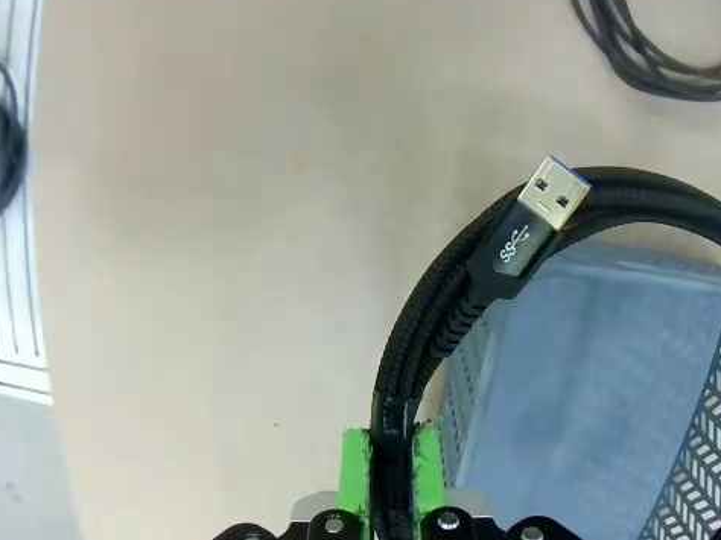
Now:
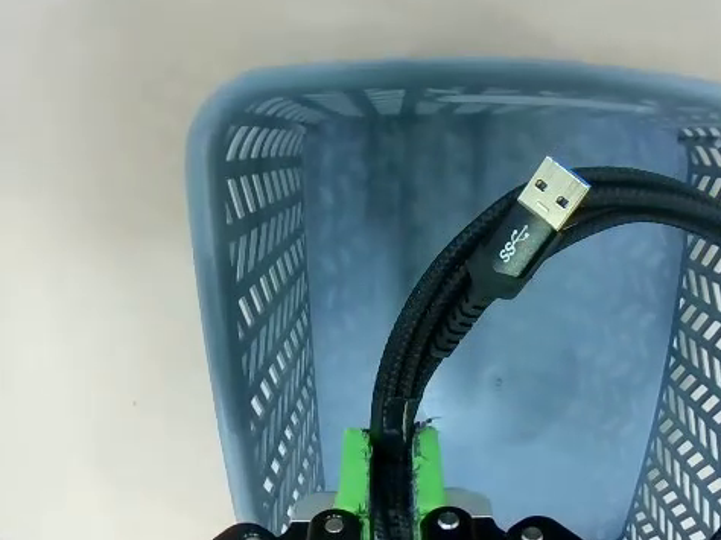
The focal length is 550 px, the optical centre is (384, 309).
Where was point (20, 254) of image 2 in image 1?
[190, 288]
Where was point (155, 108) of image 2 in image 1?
[355, 193]
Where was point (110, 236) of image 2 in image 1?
[290, 289]
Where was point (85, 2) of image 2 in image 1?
[299, 79]
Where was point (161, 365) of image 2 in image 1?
[312, 398]
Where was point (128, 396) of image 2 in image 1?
[272, 419]
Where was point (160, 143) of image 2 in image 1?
[354, 223]
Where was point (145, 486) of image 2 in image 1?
[263, 492]
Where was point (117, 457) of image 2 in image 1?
[244, 467]
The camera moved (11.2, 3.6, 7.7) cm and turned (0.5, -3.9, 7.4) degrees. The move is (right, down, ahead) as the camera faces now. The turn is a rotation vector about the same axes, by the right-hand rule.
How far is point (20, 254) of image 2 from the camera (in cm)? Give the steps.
Match in image 1: (190, 288)
Lens distortion: too large to triangulate
Estimated depth ≈ 27.7 cm
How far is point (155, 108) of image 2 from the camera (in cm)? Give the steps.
Match in image 1: (355, 193)
Lens distortion: too large to triangulate
Estimated depth ≈ 25.0 cm
